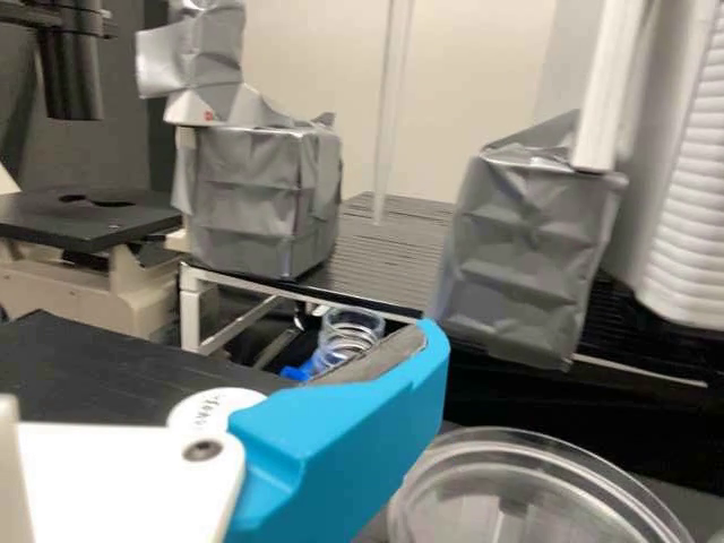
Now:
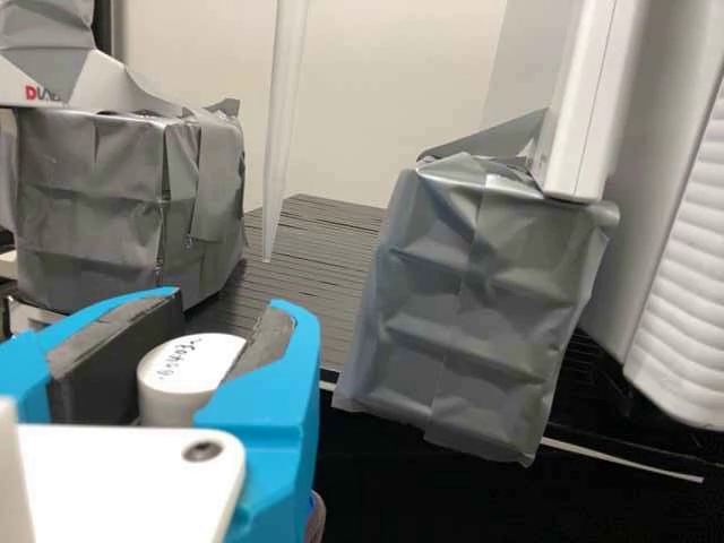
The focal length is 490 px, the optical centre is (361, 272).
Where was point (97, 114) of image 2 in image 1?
[253, 129]
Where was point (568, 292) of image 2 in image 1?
[592, 237]
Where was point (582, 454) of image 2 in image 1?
[610, 367]
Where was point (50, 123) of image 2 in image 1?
[219, 137]
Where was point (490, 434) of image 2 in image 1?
[537, 345]
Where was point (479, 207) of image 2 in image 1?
[526, 180]
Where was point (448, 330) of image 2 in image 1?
[506, 269]
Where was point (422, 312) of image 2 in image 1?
[487, 257]
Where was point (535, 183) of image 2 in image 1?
[567, 162]
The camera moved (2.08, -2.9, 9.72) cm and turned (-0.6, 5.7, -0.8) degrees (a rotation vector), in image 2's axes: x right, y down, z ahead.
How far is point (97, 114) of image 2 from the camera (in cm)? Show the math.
Same point in image 1: (253, 129)
Lens distortion: small
With the camera's turn undone = (253, 129) rotated by (0.6, -5.7, 0.8) degrees = (202, 118)
Parallax in x = 202 - 97 = 105 px
Pixels from centre = 202 - 361 = -159 px
Depth = (focal length * move right - pixels from centre * move ahead) / parallax = (490 * 2.08 - (-159) * 9.72) / 105 = (1019.2 - (-1545.48)) / 105 = 2564.68 / 105 = 24.4 cm
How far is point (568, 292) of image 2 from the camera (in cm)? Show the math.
Same point in image 1: (592, 237)
Lens distortion: small
With the camera's turn undone = (592, 237) rotated by (0.6, -5.7, 0.8) degrees = (536, 236)
Parallax in y = 236 - 292 = -56 px
Pixels from centre = 236 - 272 = -36 px
Depth = (focal length * move down - pixels from centre * move ahead) / parallax = (490 * (-2.9) - (-36) * 9.72) / (-56) = (-1421 - (-349.92)) / (-56) = -1071.08 / (-56) = 19.1 cm
